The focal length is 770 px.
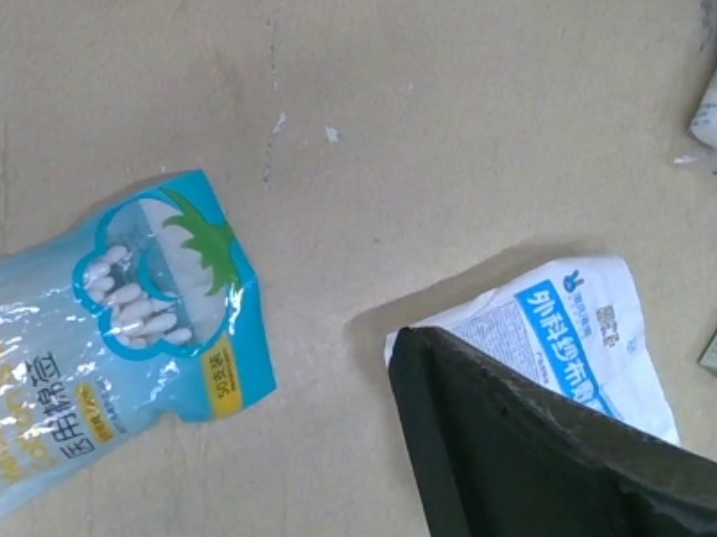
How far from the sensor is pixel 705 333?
0.385 m

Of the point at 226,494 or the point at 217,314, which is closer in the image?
the point at 217,314

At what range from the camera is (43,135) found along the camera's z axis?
0.258m

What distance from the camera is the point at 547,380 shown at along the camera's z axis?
1.077 feet

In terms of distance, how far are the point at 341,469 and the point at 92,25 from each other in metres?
0.198

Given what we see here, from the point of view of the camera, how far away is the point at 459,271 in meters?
0.331

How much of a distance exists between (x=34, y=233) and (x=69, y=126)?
41 millimetres

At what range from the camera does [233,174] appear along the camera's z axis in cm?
28.8

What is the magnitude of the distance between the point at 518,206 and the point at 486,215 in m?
0.016

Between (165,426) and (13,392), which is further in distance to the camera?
(165,426)

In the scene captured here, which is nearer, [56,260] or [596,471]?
[596,471]

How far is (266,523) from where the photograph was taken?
1.013 ft

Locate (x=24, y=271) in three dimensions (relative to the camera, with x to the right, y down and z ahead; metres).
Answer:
(-0.116, 0.001, 0.253)

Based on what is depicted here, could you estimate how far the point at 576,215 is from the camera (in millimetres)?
351

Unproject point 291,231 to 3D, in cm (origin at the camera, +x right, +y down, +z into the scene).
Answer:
(-2.7, -1.4, 30.0)

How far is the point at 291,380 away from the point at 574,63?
18.0 centimetres

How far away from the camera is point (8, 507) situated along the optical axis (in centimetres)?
26.4

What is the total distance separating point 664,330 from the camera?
14.80 inches

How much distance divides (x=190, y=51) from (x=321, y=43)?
0.170ft

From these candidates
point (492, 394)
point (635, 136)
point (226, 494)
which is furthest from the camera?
point (635, 136)

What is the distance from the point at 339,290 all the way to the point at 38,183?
0.123 meters

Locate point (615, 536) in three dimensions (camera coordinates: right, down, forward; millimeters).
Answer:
(26, 27, 87)

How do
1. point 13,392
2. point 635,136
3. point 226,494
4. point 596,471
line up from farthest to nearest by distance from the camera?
point 635,136
point 226,494
point 13,392
point 596,471
